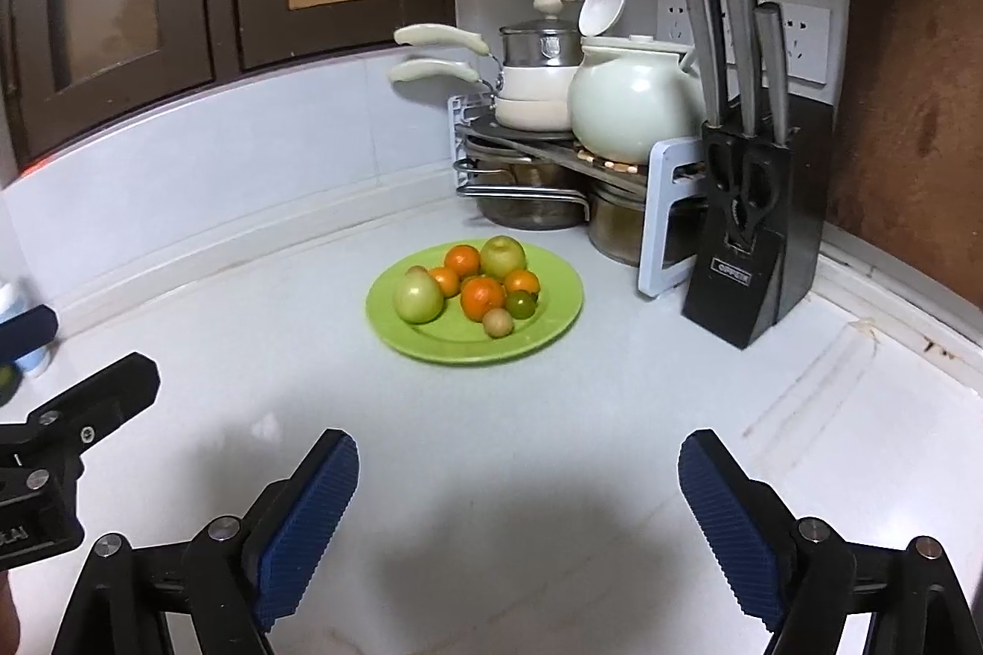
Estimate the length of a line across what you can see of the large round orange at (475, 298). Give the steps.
Physical size ≈ 4.2 cm
Edges: (462, 308), (499, 283)
Apparent size = √((499 - 462)² + (308 - 283)²) = 45 px
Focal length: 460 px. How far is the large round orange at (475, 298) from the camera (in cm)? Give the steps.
Depth = focal length × physical size / apparent size = 460 × 4.2 / 45 = 42.9 cm
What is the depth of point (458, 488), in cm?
29.3
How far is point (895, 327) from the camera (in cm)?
39.1
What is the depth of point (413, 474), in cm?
30.2
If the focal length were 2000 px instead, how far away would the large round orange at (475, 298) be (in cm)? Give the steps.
Depth = focal length × physical size / apparent size = 2000 × 4.2 / 45 = 186.7 cm
